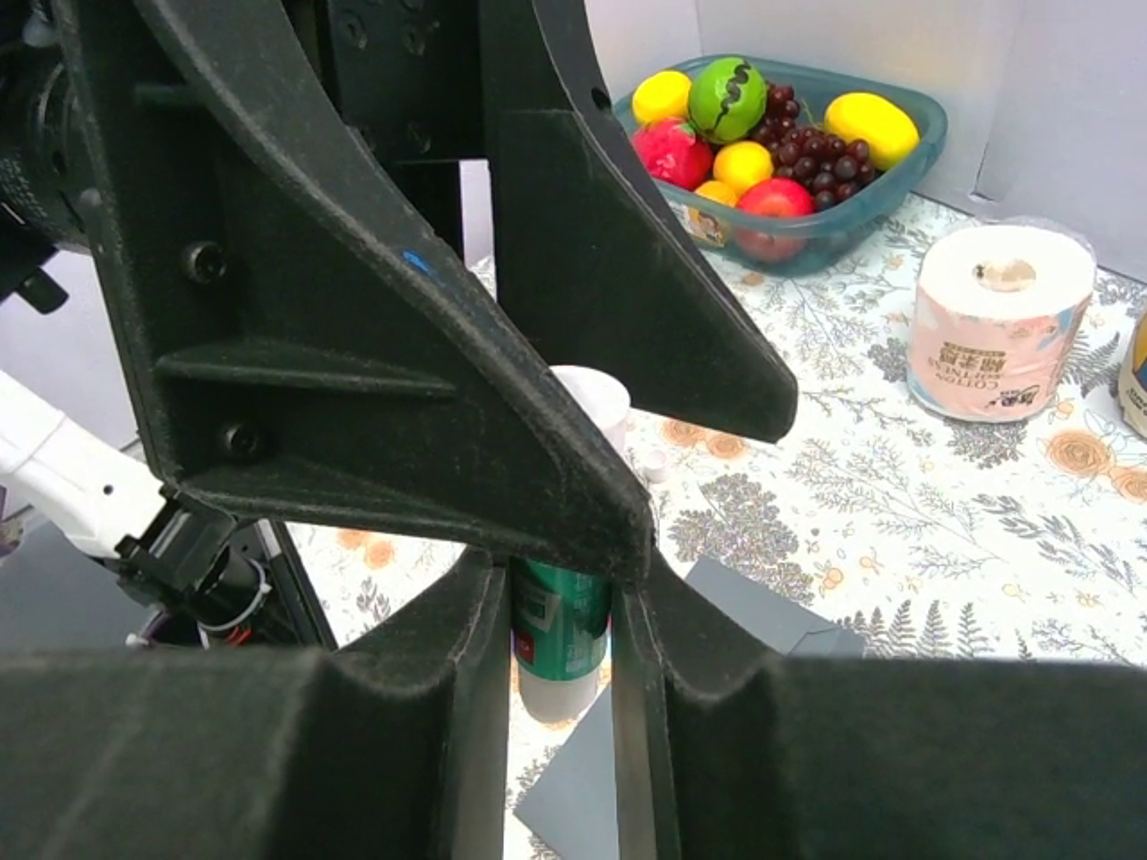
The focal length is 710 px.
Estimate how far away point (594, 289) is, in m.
0.153
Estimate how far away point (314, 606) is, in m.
0.586
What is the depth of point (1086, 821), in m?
0.029
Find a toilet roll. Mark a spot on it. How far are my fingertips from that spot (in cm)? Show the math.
Where the fingertips would meet: at (567, 528), depth ~ 14.9 cm
Toilet roll: at (1006, 287), depth ~ 47.8 cm
Forward = object depth - fingertip depth = 47.8 - 14.9 = 32.9 cm
Right of the fingertips ~ 29.8 cm
Down from the fingertips ~ -12.2 cm
Straight-line distance = sqrt(forward**2 + right**2 + down**2) = sqrt(32.9**2 + 29.8**2 + (-12.2)**2) = 46.0 cm
